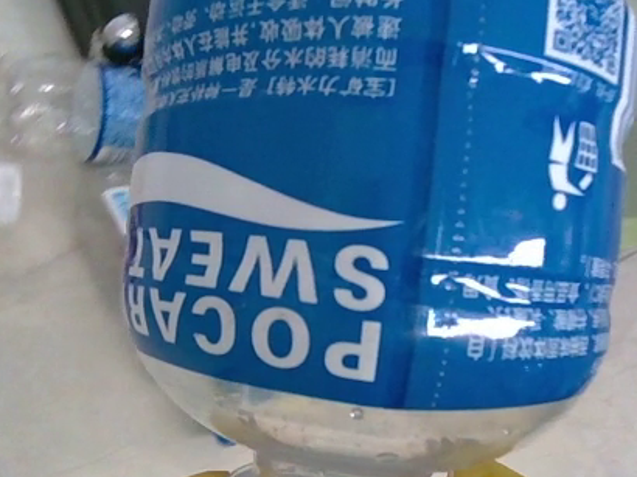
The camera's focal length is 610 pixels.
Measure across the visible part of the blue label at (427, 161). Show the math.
Real size: about 5.6 cm
Edge pixels: (142, 130), (623, 183)
Size in the image = sqrt((623 - 142)^2 + (183 - 130)^2) = 484 px
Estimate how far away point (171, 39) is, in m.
0.067
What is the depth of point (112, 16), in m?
0.364
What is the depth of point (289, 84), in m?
0.057
